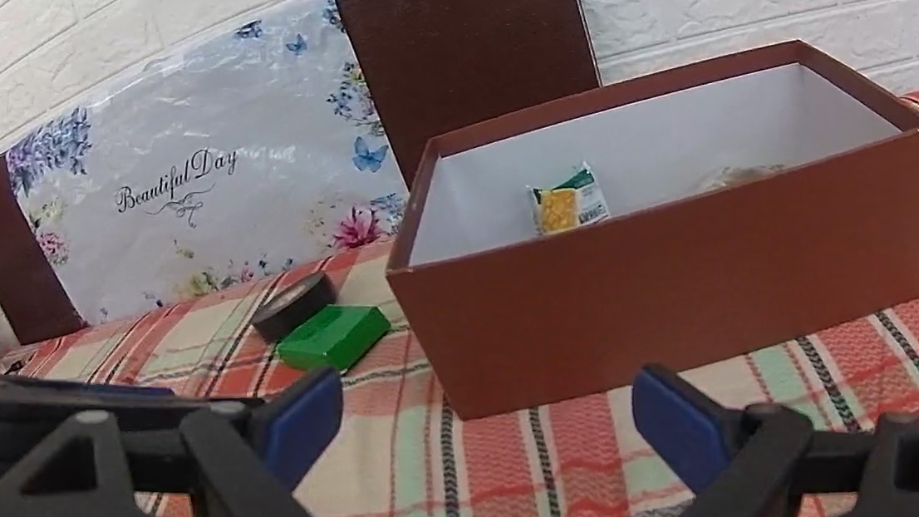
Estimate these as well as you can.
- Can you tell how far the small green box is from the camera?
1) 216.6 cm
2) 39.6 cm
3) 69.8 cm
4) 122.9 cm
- 2
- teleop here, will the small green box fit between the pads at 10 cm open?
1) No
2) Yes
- 2
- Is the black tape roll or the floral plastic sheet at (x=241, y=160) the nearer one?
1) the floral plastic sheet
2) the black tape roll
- 2
